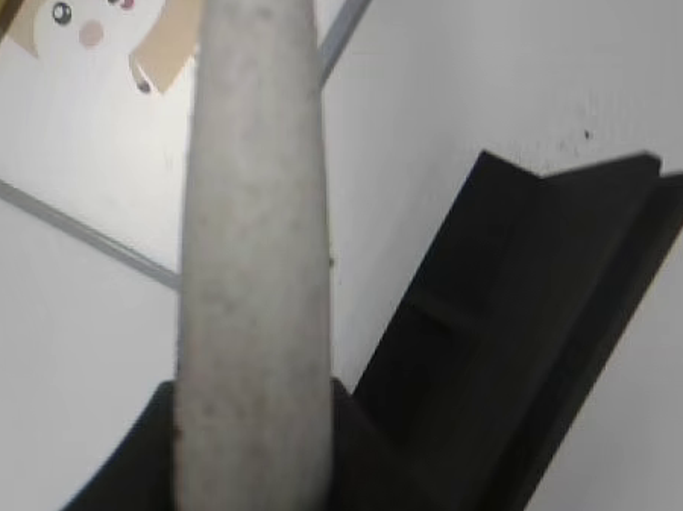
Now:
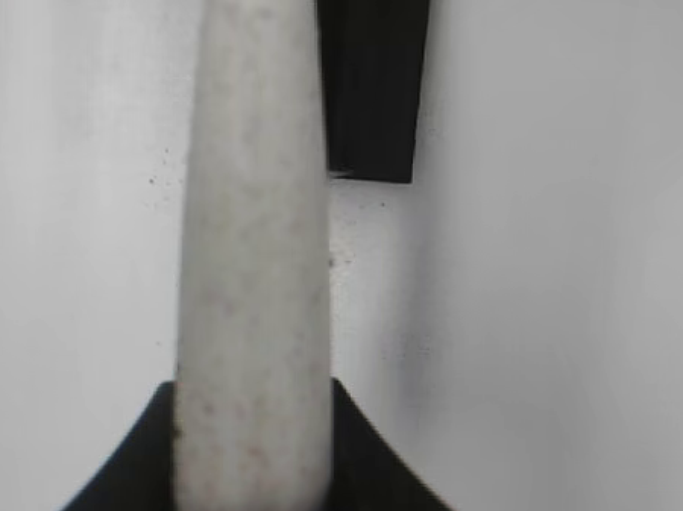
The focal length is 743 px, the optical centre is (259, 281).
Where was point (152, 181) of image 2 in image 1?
hidden
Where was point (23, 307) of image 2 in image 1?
hidden
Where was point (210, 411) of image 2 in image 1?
moved
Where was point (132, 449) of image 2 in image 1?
on the gripper
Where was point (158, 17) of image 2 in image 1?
[345, 318]
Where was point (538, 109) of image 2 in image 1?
[589, 493]
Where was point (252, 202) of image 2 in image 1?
moved
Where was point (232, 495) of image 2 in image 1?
moved
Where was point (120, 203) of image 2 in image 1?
hidden
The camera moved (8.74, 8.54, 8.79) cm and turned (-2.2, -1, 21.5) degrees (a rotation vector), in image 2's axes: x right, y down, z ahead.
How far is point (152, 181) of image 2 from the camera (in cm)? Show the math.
Same point in image 1: hidden, so can't triangulate
Estimated depth ~ 28.8 cm
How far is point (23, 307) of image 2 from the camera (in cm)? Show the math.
Same point in image 1: hidden, so can't triangulate
Estimated depth ~ 29.8 cm
